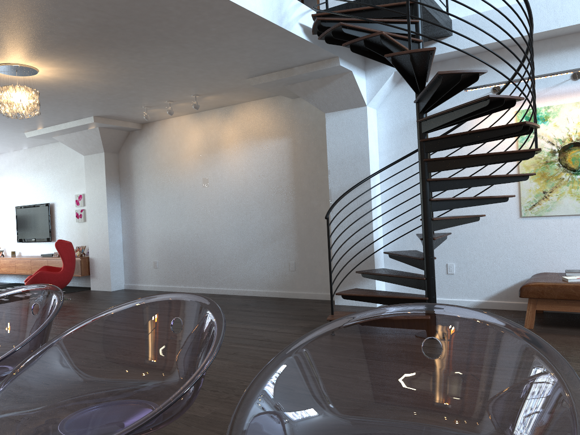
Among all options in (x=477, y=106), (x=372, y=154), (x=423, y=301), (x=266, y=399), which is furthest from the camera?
(x=372, y=154)

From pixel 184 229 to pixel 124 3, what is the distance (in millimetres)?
4887

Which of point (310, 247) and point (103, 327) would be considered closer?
point (103, 327)

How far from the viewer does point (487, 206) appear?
587cm

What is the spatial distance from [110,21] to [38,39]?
875mm

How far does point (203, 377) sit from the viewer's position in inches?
40.1

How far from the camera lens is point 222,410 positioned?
3.16 metres

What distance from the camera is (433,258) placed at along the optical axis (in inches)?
186

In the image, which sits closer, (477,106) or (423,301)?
(477,106)

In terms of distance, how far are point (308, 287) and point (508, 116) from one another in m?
3.44

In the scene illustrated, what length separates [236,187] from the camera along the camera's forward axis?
790cm

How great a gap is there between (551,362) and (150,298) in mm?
936

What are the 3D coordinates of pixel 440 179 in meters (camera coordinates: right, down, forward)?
(1.41, -0.35, 4.70)

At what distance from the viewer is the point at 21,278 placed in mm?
11343

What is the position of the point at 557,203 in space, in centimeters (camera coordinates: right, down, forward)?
(291, -15, 547)

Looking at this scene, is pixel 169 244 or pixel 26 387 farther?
pixel 169 244

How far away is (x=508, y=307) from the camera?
227 inches

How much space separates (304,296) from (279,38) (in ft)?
12.1

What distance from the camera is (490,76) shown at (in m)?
5.82

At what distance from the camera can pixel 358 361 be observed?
965 millimetres

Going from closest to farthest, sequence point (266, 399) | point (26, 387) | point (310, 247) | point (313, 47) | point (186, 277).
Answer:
1. point (266, 399)
2. point (26, 387)
3. point (313, 47)
4. point (310, 247)
5. point (186, 277)

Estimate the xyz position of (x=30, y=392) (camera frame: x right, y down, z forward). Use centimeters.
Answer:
(-59, 40, 113)

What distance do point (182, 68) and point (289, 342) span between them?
11.1ft
